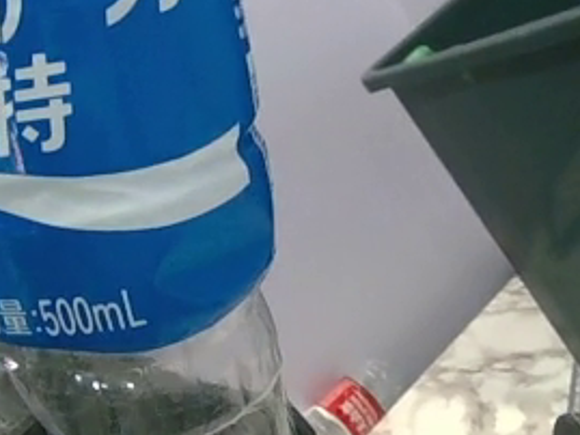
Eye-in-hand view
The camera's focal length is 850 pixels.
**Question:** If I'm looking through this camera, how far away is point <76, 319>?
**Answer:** It's about 12.3 cm away.

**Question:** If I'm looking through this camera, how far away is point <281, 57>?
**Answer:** It's about 89.3 cm away.

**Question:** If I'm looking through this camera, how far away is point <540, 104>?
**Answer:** It's about 51.3 cm away.

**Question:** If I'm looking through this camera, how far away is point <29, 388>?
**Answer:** It's about 13.7 cm away.

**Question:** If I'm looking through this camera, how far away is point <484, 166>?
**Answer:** It's about 59.1 cm away.

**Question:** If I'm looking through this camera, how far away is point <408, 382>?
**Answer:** It's about 93.4 cm away.

